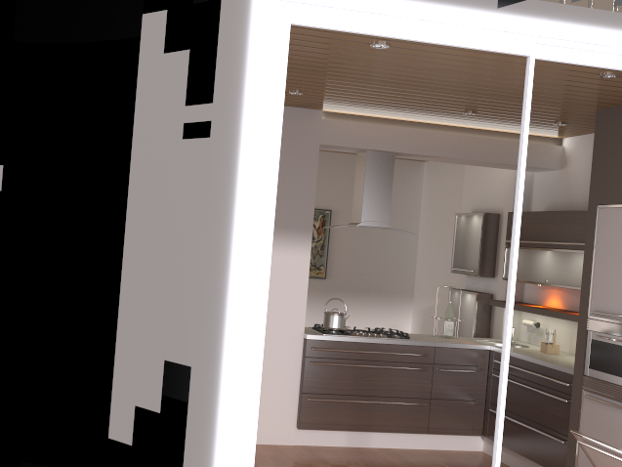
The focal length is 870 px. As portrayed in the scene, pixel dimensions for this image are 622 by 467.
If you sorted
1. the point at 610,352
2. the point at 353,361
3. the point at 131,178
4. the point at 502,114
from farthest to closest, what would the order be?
the point at 353,361 > the point at 502,114 > the point at 610,352 > the point at 131,178

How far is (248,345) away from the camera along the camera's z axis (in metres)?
3.34

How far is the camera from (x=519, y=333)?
7989 millimetres

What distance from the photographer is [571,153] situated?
745cm

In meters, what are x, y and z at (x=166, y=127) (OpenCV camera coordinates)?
(-0.54, -0.40, 3.22)

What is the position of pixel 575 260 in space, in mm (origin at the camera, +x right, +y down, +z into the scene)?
(1991, 205, 6708)

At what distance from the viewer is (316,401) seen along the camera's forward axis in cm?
692

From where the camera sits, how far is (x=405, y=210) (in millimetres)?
10343

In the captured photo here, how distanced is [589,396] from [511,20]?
10.3 feet

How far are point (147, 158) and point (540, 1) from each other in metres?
1.74

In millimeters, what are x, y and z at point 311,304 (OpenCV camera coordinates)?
(-3, 820, 10037)

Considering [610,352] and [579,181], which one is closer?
[610,352]

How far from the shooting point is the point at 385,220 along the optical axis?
7220 millimetres

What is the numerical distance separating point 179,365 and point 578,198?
4.92 meters

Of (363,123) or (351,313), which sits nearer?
(363,123)

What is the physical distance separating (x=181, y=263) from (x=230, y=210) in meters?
0.28

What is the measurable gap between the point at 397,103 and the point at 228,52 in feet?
10.7

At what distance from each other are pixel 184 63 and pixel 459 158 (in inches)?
174

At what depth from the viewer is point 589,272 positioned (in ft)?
19.8

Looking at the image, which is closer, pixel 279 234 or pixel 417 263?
pixel 279 234

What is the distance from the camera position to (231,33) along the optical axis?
3.29 m

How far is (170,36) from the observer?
127 inches

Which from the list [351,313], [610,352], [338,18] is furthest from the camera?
[351,313]
